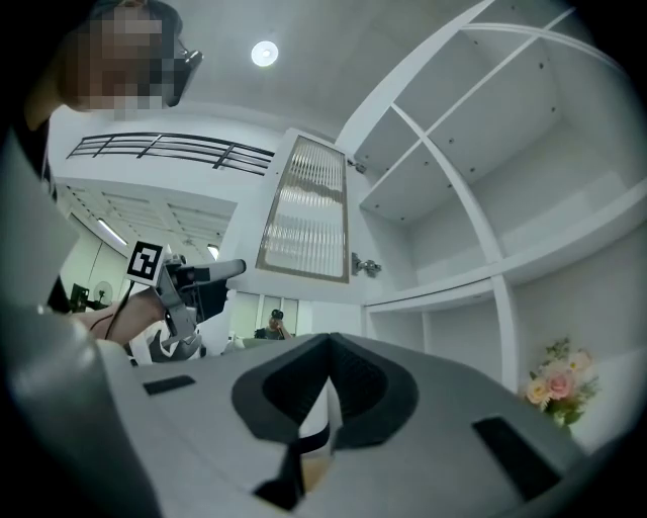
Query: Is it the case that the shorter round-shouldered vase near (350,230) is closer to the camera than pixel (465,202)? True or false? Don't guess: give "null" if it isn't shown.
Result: null
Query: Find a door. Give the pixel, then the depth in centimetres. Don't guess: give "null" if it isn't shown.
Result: (302,212), 38 cm
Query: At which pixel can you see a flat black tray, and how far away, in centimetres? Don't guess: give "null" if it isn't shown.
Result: null
